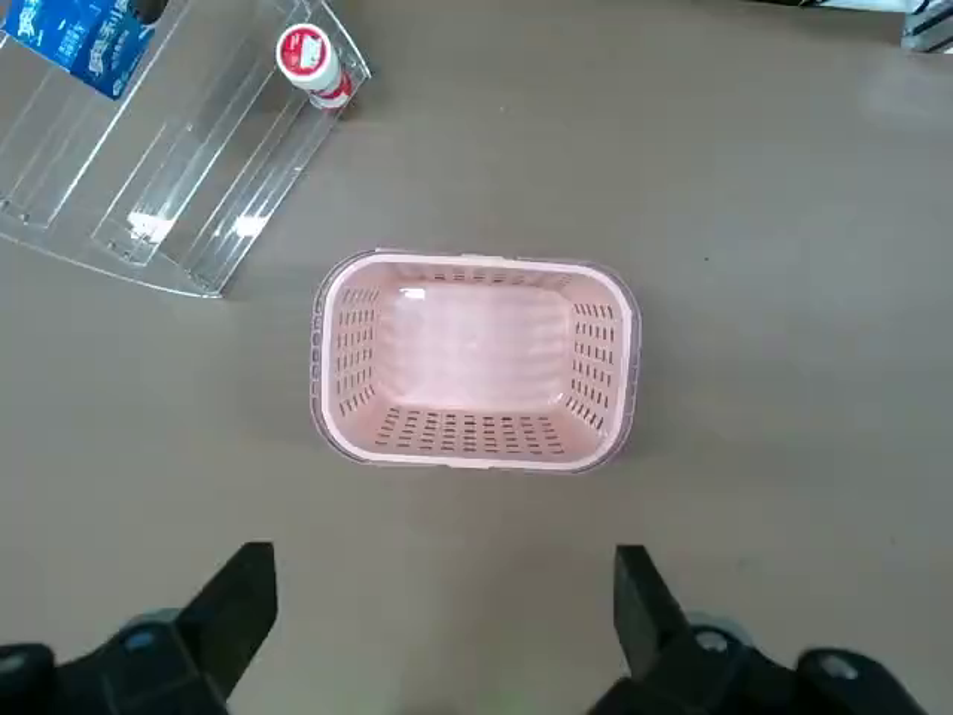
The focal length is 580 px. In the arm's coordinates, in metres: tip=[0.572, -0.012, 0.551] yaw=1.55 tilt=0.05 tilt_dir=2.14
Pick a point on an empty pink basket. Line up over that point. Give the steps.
Empty pink basket: pixel (477, 458)
Going straight down, the gripper lands at: (460, 363)
Error right in the image ≈ 0.017 m
Error up in the image ≈ -0.076 m
Image right, in the arm's axes = (cos(yaw), sin(yaw)) = (cos(1.55), sin(1.55)) = (0.021, 1.000)
Image up, in the arm's axes = (-sin(yaw), cos(yaw)) = (-1.000, 0.021)
Move = error right × image right + error up × image up = 0.017 × (0.021, 1.000) + (-0.076) × (-1.000, 0.021) = (0.076, 0.015) m
Target = tip + move = (0.572, -0.012) + (0.076, 0.015) = (0.648, 0.003) m
Length of the move = √(0.076² + 0.015²) = 0.077 m
Lined up already (within 0.02 m)? 0.077 ≥ 0.02, so no
